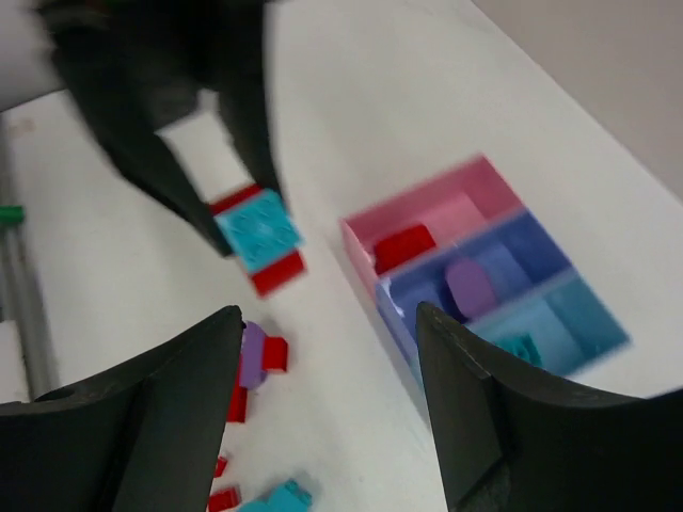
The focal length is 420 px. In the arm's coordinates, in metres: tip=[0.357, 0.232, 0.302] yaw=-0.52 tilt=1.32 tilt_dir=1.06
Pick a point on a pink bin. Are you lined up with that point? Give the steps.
Pink bin: at (467, 197)
Spot straight below the gripper: (356, 407)
Error right in the image ≈ 0.136 m
Error up in the image ≈ 0.228 m
Image right, in the arm's axes = (cos(yaw), sin(yaw)) = (cos(-0.52), sin(-0.52)) = (0.868, -0.497)
Image up, in the arm's axes = (-sin(yaw), cos(yaw)) = (0.497, 0.868)
Move = error right × image right + error up × image up = 0.136 × (0.868, -0.497) + 0.228 × (0.497, 0.868) = (0.231, 0.130) m
New position = tip + move = (0.357, 0.232) + (0.231, 0.130) = (0.588, 0.362) m
Length of the move = √(0.231² + 0.130²) = 0.265 m
Lined up (within 0.02 m)? 0.265 ≥ 0.02, so no
